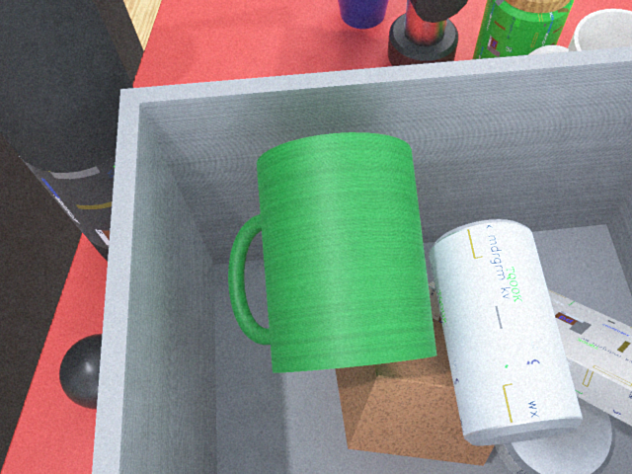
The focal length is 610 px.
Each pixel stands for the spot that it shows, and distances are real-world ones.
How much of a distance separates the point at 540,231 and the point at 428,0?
0.764 feet

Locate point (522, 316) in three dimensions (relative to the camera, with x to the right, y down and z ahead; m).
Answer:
(0.114, 0.044, 0.331)

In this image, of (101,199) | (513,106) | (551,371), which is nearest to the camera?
(551,371)

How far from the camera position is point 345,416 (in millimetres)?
401

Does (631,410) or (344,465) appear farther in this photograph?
(344,465)

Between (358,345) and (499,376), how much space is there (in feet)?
0.286

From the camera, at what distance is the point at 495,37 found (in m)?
0.565

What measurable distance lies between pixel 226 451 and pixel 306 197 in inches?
10.08

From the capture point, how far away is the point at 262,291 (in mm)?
531

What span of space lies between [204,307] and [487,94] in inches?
10.41

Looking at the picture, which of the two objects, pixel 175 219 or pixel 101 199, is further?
pixel 101 199

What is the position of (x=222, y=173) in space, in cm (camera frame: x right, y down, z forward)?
(-6.4, -4.3, 42.2)

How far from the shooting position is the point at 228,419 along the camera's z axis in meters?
0.483

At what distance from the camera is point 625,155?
1.460ft

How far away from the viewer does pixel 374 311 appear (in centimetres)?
29.2

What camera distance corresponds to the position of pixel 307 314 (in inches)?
11.68

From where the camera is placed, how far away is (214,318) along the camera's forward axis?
52.1 centimetres
